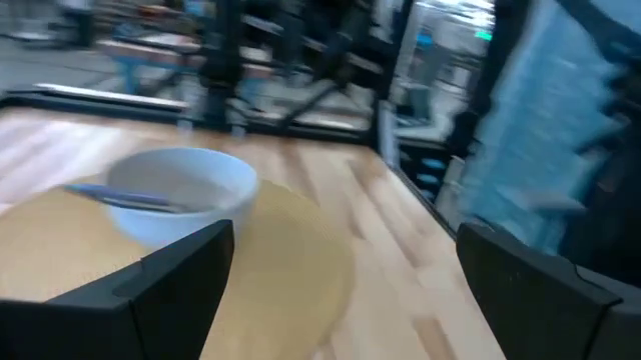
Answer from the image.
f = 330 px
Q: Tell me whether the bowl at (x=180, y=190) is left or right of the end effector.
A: left
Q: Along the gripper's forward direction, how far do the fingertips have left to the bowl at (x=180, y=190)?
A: ~0.290 m
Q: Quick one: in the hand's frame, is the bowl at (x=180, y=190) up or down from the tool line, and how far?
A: 0.096 m down
